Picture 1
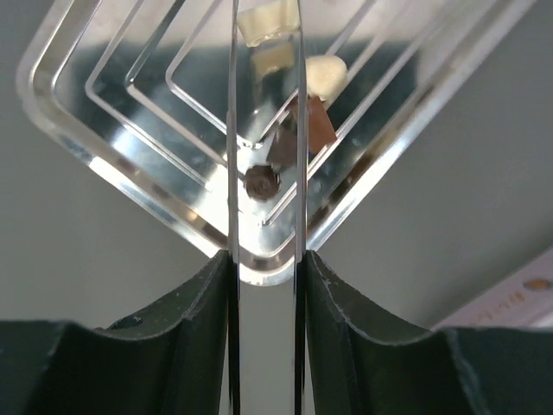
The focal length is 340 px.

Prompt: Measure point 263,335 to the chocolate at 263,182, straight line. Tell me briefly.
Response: Around 141 mm, point to point.

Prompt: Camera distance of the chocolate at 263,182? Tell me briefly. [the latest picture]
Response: Close to 253 mm.

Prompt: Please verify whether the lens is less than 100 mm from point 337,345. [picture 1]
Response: Yes.

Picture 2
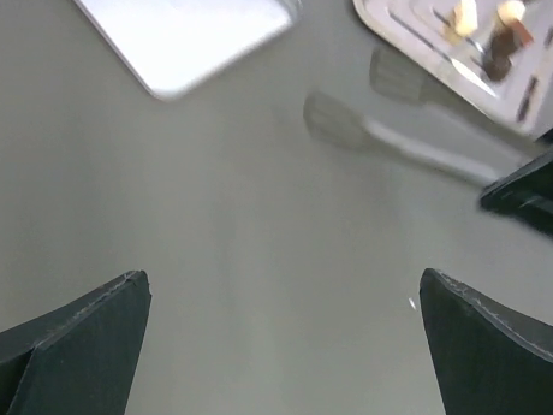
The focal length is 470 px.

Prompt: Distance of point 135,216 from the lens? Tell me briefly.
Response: Close to 383 mm.

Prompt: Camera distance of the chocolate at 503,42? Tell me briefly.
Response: Close to 563 mm.

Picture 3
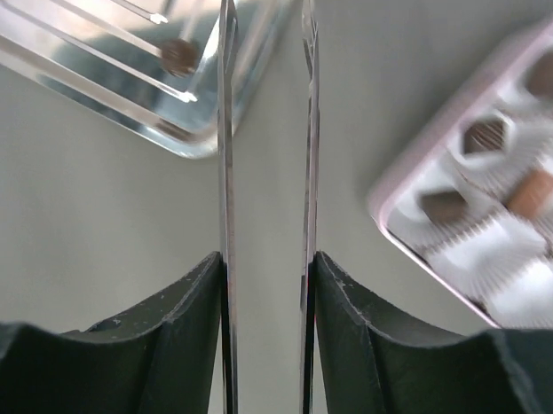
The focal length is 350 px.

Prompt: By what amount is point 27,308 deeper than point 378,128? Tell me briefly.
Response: 74 mm more distance.

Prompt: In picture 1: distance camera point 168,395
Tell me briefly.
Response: 60 mm from the camera.

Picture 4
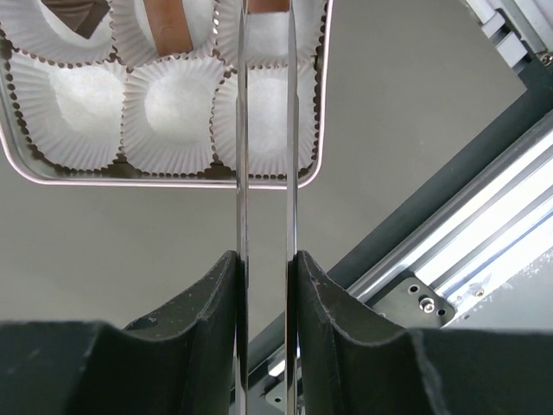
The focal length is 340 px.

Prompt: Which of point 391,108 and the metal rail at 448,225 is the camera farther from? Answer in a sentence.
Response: That would be the metal rail at 448,225.

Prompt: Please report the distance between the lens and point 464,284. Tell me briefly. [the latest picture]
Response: About 304 mm from the camera.

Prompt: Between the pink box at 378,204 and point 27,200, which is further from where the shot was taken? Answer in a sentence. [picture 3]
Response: I think point 27,200.

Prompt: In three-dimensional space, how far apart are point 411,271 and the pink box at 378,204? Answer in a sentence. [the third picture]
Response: They're about 83 mm apart.

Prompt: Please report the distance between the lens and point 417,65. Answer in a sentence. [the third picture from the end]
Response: It's about 518 mm away.

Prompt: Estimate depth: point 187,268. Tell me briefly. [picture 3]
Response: Roughly 321 mm from the viewpoint.

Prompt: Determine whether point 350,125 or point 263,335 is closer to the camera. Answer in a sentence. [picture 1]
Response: Point 350,125 is nearer the lens.

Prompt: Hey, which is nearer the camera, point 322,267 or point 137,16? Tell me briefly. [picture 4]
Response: Going with point 137,16.

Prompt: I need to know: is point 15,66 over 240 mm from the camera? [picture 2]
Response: Yes.

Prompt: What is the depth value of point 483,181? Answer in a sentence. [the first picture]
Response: Its depth is about 265 mm.

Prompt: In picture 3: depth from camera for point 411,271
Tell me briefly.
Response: Estimated at 300 mm.

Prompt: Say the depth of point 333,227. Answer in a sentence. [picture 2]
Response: I'd say 436 mm.

